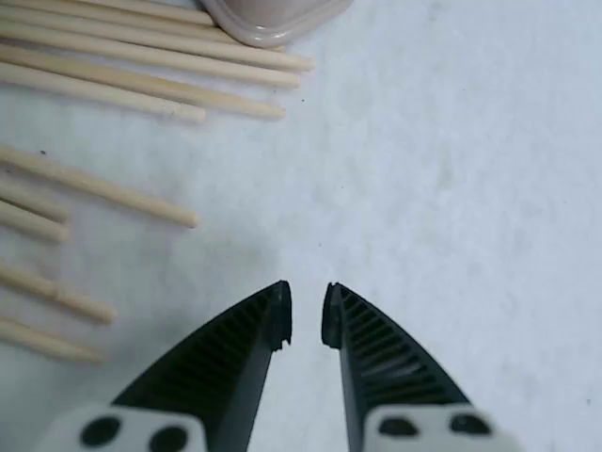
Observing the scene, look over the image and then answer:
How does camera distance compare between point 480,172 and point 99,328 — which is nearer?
point 99,328

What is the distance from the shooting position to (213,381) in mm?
86

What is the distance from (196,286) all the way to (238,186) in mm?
52

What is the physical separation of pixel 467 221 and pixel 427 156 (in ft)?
0.146

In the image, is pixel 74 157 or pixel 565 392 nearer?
pixel 74 157

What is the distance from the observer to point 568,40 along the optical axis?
29.8cm

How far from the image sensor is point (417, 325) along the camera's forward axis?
22.9cm

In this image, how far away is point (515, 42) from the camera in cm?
27.9

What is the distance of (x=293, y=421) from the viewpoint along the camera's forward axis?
0.668ft

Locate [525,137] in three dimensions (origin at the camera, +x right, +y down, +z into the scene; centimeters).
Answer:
(13.7, -5.6, 27.2)

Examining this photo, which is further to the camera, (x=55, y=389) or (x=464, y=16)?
(x=464, y=16)

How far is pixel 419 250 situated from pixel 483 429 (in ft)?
0.534

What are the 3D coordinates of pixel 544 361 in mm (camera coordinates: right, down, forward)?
(139, 80, 253)

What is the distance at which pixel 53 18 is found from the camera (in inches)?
7.43

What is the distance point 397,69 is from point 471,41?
0.199ft

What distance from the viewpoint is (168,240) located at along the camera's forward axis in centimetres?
19.5

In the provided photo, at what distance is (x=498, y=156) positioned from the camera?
0.262 meters
